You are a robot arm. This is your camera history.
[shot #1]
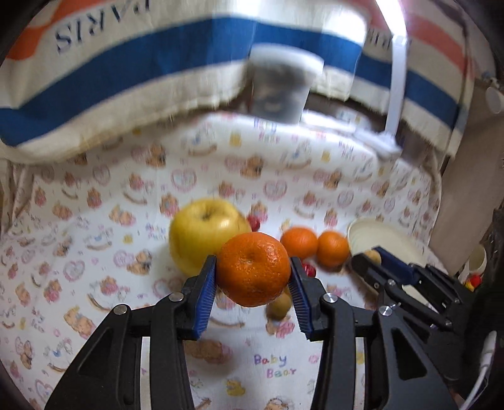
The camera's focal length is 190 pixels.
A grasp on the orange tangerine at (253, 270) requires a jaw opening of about 4.1 cm.
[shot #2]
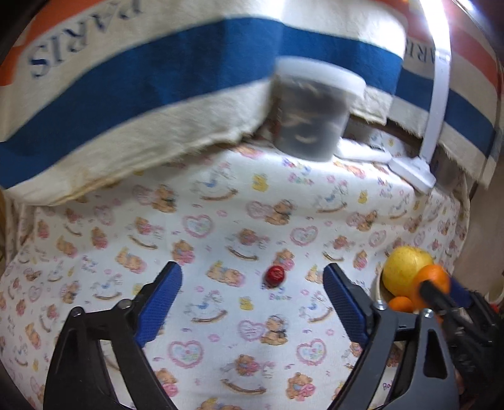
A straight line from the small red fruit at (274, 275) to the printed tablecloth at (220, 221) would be 9.2 cm long.
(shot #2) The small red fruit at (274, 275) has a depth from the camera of 22.8 cm.
